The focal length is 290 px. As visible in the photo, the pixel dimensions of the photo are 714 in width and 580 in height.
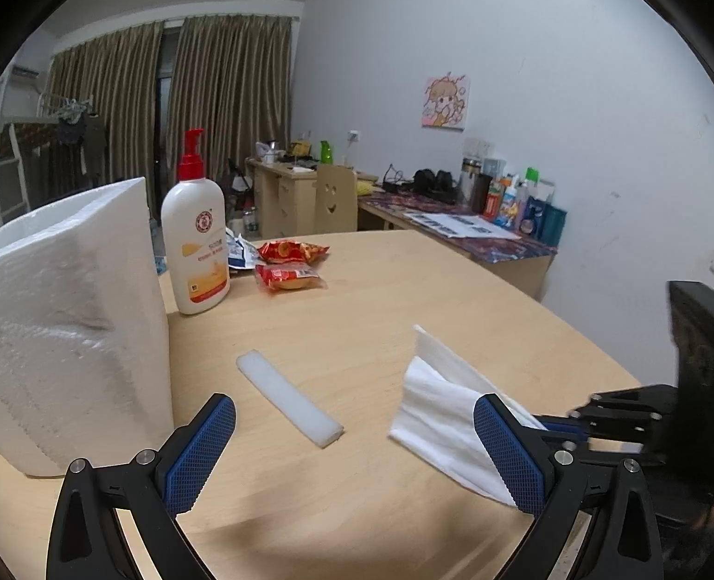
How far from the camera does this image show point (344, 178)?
910mm

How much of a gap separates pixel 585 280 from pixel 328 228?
999 mm

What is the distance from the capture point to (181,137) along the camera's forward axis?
248.1cm

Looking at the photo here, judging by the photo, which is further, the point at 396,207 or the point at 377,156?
the point at 377,156

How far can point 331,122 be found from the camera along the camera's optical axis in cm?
218.4

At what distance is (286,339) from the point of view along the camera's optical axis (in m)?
0.271

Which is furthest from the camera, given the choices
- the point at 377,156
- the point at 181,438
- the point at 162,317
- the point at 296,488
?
the point at 377,156

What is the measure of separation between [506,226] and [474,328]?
761mm

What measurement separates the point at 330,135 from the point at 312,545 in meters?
2.598

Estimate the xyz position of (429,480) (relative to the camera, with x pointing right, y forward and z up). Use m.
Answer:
(0.049, 0.155, -0.125)

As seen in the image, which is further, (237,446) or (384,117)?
(384,117)

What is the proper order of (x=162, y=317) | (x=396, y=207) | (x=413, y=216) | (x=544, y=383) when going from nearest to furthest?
1. (x=162, y=317)
2. (x=544, y=383)
3. (x=413, y=216)
4. (x=396, y=207)

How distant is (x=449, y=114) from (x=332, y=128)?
4.365 feet

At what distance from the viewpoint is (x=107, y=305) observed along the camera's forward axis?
0.299 feet

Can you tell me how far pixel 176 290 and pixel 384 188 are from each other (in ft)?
3.449

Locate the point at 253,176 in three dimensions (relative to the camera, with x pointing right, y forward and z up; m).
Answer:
(-1.051, 2.651, 1.182)

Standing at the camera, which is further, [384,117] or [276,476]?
[384,117]

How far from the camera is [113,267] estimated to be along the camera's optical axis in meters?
0.102

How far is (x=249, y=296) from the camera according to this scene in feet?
1.093

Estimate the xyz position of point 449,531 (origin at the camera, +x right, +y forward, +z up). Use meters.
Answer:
(0.057, 0.120, -0.145)

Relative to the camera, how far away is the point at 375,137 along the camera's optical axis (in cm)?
170.4

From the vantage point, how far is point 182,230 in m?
0.238

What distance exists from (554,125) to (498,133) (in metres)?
0.275
